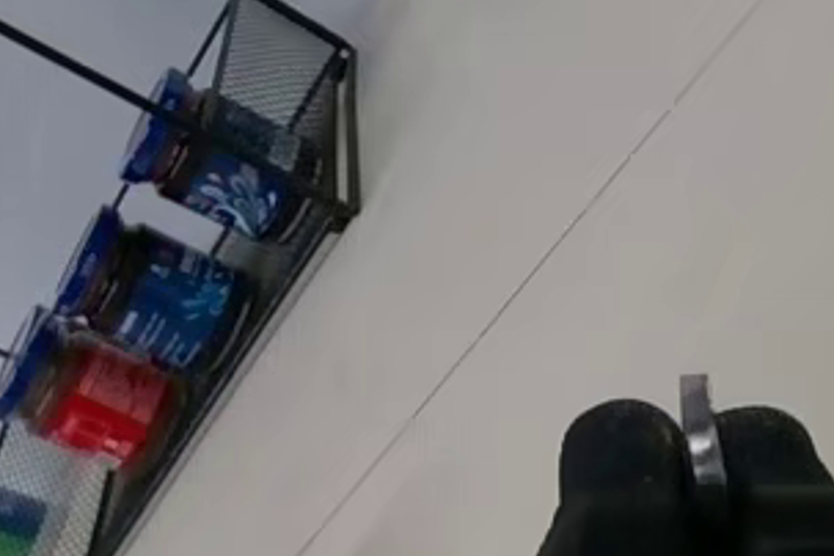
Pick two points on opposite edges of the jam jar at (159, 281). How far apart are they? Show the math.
True span ~ 5.6 cm
Opposite edges: (126, 349), (178, 242)
Span in the image = sqrt((178 - 126)**2 + (349 - 242)**2) = 119 px
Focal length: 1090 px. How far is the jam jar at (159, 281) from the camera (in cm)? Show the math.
Distance = focal length * true span / span in the image = 1090 * 5.6 / 119 = 51.3 cm
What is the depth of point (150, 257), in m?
0.502
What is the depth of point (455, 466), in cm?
28.2
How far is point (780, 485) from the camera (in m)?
0.080
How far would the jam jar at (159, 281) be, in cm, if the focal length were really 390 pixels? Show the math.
Distance = focal length * true span / span in the image = 390 * 5.6 / 119 = 18.4 cm
